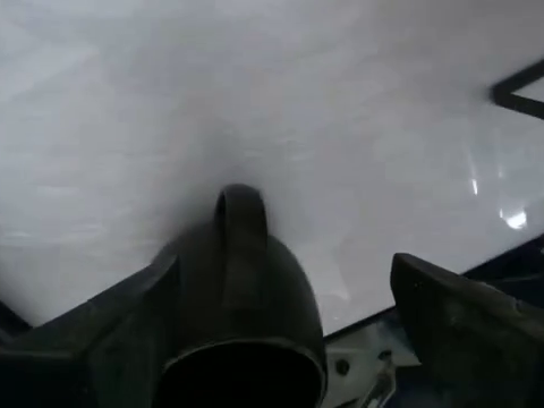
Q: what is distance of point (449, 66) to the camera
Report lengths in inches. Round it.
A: Somewhere near 9 in.
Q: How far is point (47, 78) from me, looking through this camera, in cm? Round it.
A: It's 18 cm away.
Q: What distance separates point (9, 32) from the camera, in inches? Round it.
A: It's roughly 7 in from the lens.
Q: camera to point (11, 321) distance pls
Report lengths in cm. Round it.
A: 24 cm or so.
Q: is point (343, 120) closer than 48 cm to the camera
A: Yes
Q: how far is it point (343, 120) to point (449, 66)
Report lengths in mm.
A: I get 72 mm.
